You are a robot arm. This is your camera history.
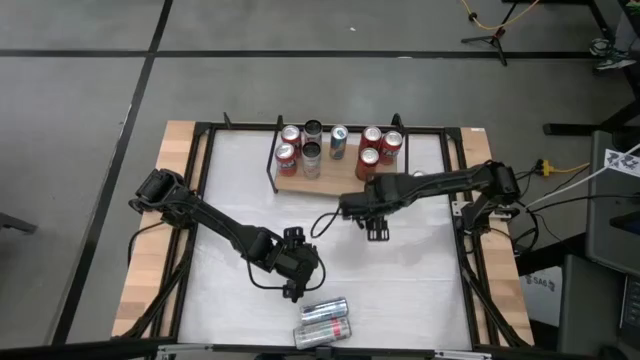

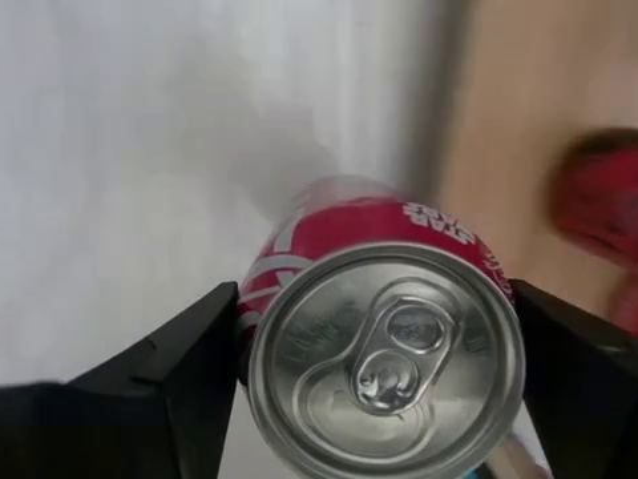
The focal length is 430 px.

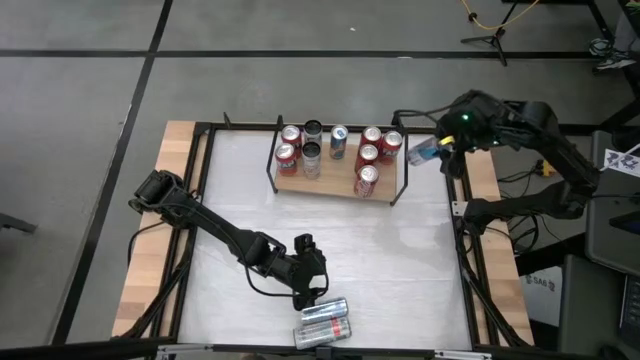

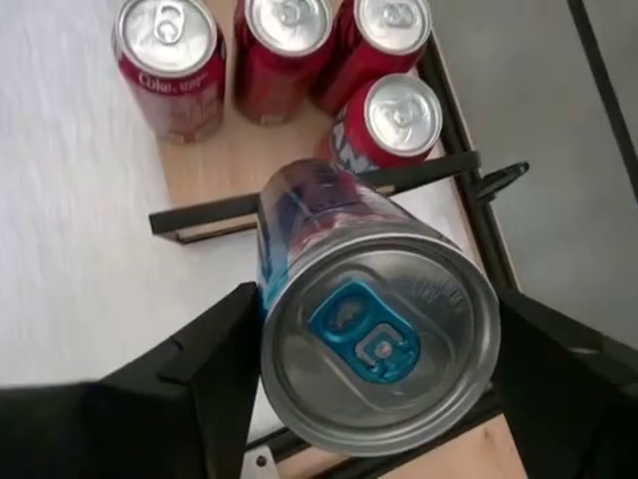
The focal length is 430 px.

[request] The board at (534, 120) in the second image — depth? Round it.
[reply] Around 21 cm.
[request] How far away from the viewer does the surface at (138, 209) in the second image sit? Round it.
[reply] 23 cm, roughly.
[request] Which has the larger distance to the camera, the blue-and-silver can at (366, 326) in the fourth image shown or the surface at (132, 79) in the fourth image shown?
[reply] That would be the surface at (132, 79) in the fourth image shown.
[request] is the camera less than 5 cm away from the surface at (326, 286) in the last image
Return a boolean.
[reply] False
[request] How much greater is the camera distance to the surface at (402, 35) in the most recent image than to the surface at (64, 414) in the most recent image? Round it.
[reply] Close to 24 cm.
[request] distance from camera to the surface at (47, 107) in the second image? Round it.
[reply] Looks like 20 cm.
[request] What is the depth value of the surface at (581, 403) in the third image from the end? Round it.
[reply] About 7 cm.
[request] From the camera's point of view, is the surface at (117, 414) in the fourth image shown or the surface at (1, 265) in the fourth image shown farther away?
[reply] The surface at (1, 265) in the fourth image shown is more distant.
